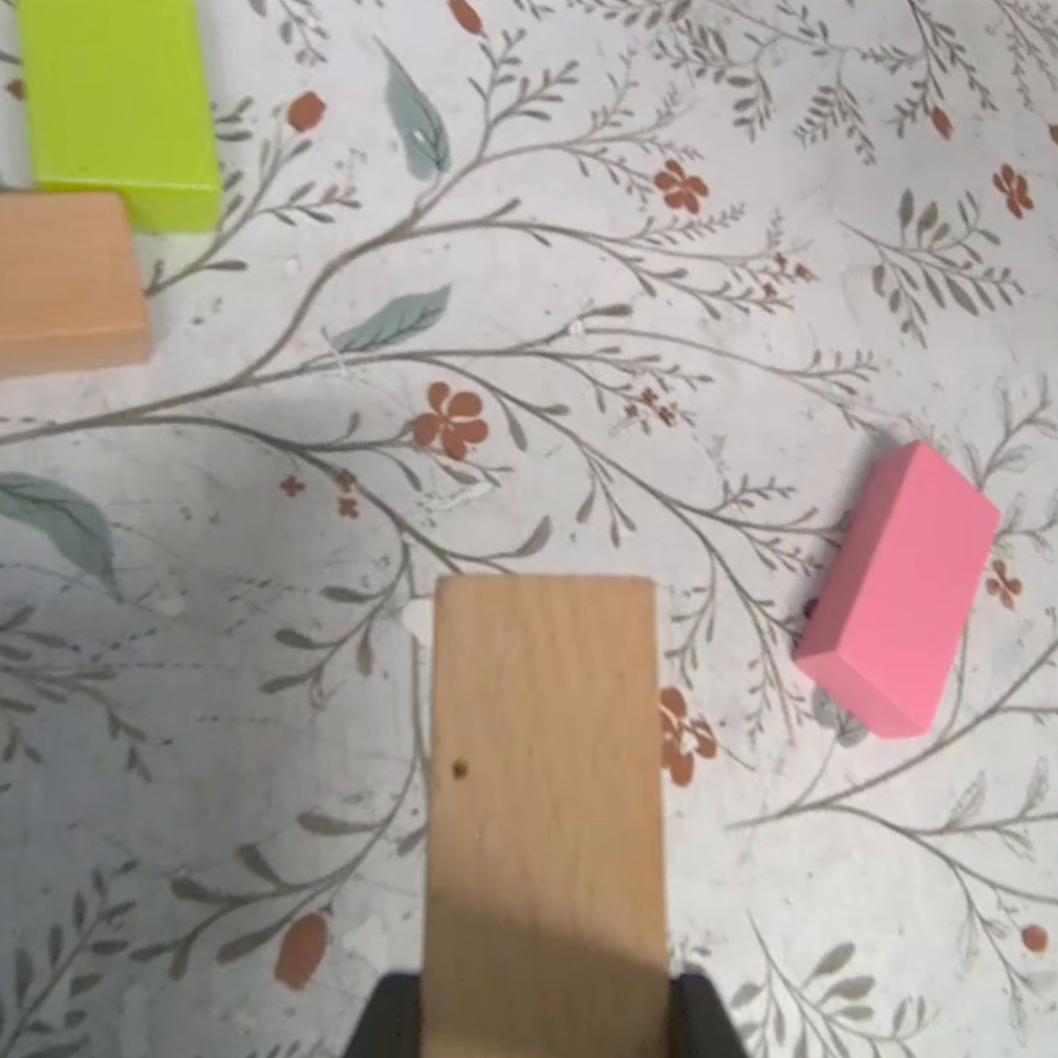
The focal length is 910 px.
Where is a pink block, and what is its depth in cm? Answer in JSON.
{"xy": [877, 652], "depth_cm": 19.7}
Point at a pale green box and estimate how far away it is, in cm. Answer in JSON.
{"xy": [114, 75], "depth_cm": 16.0}
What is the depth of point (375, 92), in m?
0.20
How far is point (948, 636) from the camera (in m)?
0.21
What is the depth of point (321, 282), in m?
0.18
